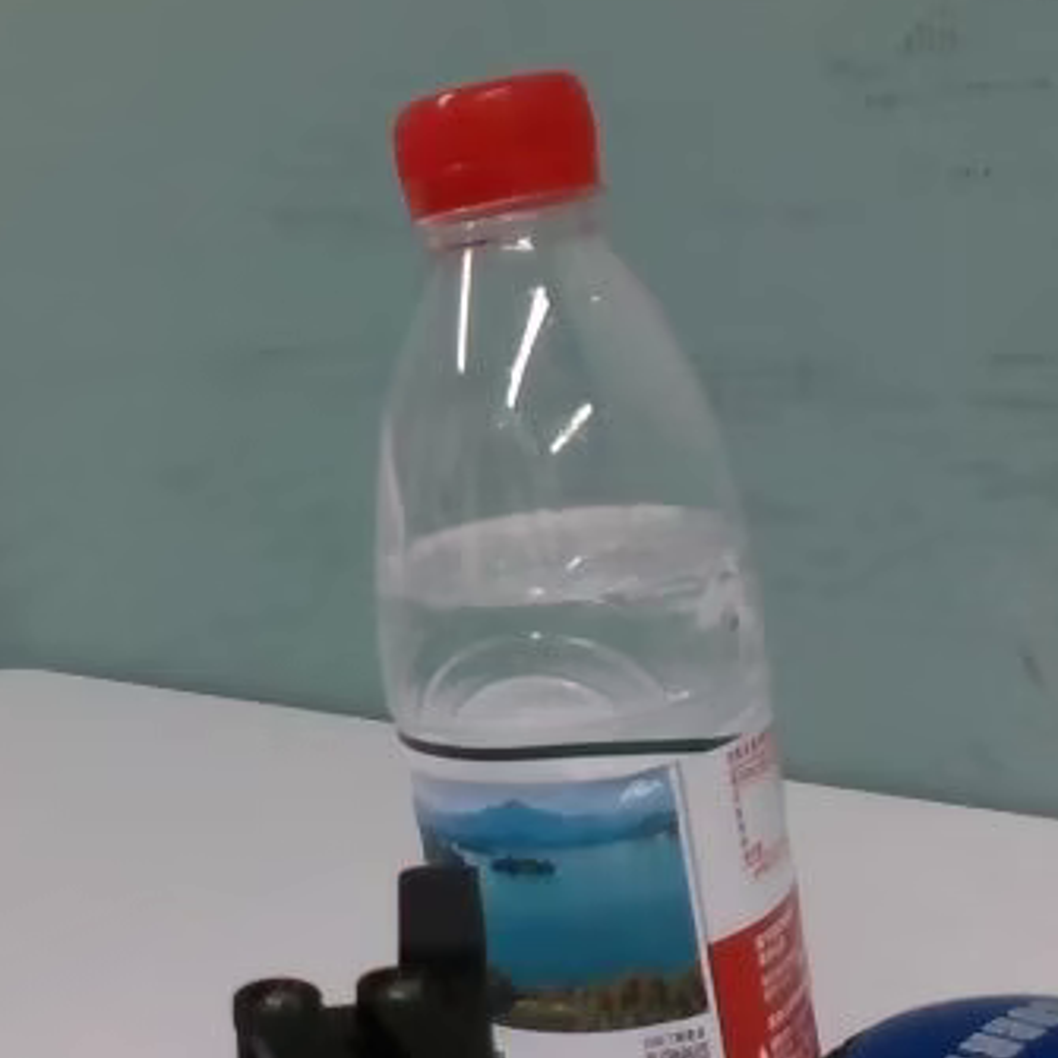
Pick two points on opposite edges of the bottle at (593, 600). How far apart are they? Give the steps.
Actual span ≈ 6.1 cm
Opposite edges: (380, 632), (752, 578)
Apparent span = √((752 - 380)² + (632 - 578)²) = 376 px
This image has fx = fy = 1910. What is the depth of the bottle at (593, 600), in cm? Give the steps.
Depth = focal length × actual span / apparent span = 1910 × 6.1 / 376 = 31.0 cm
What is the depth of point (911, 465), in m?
0.591
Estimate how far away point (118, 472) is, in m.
0.932
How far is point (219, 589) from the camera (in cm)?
89.4
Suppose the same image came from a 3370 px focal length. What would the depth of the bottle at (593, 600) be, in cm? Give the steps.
Depth = focal length × actual span / apparent span = 3370 × 6.1 / 376 = 54.7 cm
